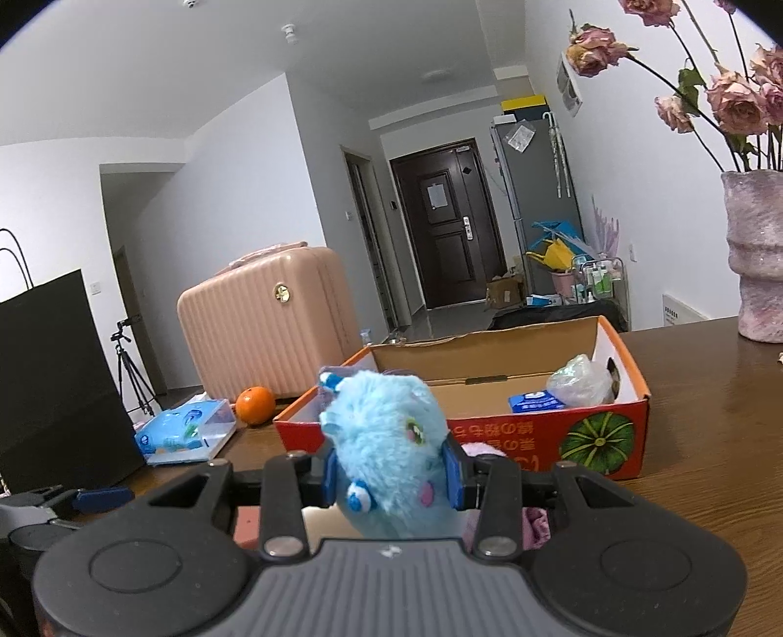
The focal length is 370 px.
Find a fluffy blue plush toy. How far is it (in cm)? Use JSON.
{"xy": [387, 429], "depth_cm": 11.1}
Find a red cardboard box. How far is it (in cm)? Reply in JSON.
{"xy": [474, 372], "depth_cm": 48.0}
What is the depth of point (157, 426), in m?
0.451
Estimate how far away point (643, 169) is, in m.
1.028
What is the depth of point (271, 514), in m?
0.066
